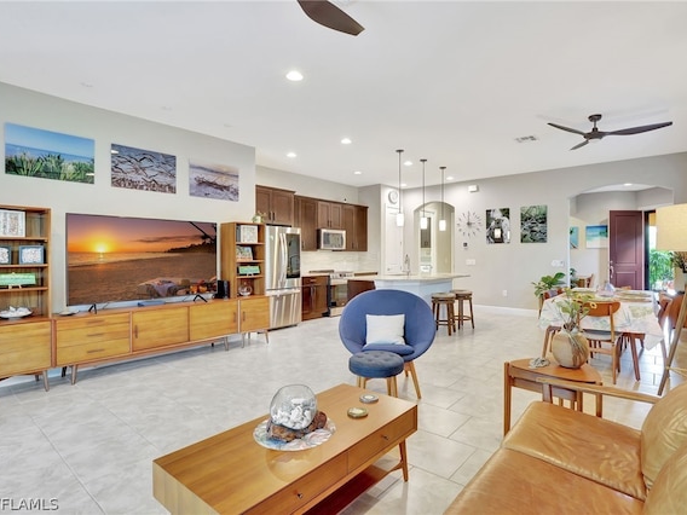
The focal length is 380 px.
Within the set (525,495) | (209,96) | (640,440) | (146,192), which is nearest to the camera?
(525,495)

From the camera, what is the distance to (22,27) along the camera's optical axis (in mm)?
2940

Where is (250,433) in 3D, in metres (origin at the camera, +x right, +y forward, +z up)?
(-0.44, 1.83, -0.84)

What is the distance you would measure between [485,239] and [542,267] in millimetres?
1312

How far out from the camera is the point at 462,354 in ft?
15.3

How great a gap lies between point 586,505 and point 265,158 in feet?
20.9

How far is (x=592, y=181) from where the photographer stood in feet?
22.6

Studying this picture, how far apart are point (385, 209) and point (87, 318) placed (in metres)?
6.41

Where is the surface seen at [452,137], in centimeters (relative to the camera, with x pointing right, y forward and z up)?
(156, 532, 171)

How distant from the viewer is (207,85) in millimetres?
3836

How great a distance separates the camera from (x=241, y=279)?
5683 mm

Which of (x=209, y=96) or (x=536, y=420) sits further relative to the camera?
(x=209, y=96)

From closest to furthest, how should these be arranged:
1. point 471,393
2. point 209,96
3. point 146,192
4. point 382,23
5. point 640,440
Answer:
point 640,440 → point 382,23 → point 471,393 → point 209,96 → point 146,192

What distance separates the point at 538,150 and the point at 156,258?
19.1 feet

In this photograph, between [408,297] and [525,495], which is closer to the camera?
[525,495]

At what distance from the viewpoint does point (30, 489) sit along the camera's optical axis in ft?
7.04

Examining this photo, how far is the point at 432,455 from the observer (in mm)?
2363

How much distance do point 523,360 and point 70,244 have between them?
4.52 m

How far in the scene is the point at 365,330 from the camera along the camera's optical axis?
142 inches

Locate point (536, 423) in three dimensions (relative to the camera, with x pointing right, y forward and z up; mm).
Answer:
(949, 1827, -817)

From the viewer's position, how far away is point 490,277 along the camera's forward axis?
8.20 metres

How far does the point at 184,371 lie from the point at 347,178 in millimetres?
5330
